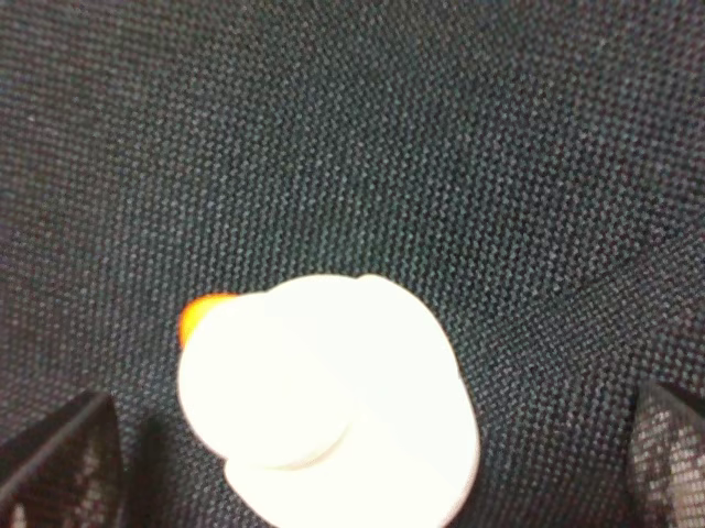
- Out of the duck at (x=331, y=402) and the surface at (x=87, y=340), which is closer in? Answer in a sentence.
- Measured from the camera, the closer of the duck at (x=331, y=402) and the surface at (x=87, y=340) is the duck at (x=331, y=402).
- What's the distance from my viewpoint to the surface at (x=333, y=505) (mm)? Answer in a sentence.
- The range from the camera to the surface at (x=333, y=505) is 110 mm.
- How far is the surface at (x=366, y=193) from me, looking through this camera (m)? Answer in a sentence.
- From where the picture was taken, the surface at (x=366, y=193) is about 0.128 m away.
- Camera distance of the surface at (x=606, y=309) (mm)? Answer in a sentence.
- The depth of the surface at (x=606, y=309) is 125 mm.
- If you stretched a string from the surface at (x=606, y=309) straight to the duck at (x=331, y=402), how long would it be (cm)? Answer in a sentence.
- The 3D distance between the surface at (x=606, y=309) and the duck at (x=331, y=402) comes to 5.7 cm.
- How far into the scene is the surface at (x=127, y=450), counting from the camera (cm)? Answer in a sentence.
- The surface at (x=127, y=450) lies at roughly 13.8 cm from the camera.
